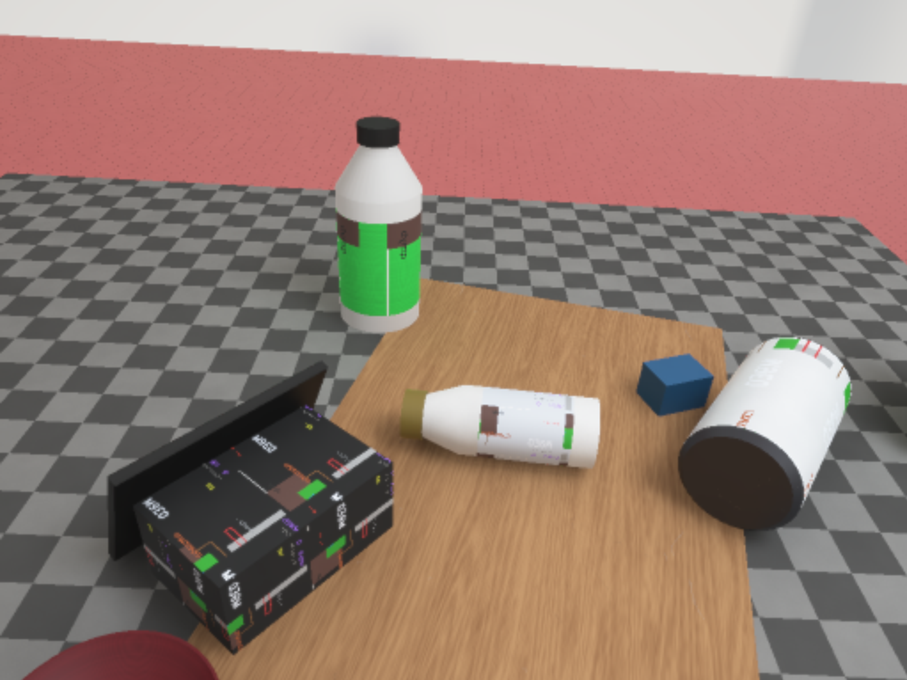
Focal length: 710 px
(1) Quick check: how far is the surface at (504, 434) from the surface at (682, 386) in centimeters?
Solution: 13.7
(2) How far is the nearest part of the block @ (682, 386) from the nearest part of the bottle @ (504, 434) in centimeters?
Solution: 5.7
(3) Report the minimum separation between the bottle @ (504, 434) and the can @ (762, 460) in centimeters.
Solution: 4.4
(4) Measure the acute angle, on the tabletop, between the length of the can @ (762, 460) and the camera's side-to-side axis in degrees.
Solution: 53
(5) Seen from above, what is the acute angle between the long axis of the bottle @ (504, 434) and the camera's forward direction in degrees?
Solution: 86
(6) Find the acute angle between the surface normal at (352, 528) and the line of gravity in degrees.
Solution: 90
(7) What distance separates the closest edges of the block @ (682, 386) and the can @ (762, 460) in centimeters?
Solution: 1.3
